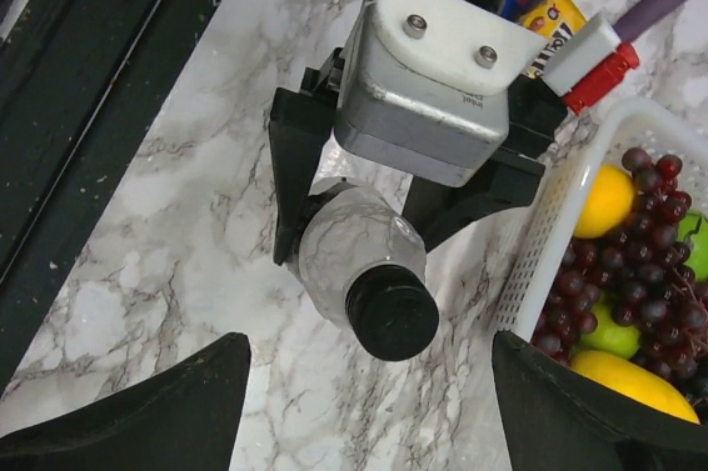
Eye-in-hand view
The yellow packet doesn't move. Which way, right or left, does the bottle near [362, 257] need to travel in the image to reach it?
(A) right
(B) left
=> (A) right
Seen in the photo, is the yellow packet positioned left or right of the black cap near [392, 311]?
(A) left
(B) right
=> (B) right
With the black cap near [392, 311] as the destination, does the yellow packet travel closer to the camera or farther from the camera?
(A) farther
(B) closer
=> (B) closer
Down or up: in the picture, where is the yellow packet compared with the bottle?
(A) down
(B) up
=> (B) up
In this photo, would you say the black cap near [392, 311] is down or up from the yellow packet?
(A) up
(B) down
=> (B) down
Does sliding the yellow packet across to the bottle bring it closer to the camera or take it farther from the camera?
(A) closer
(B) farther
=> (A) closer
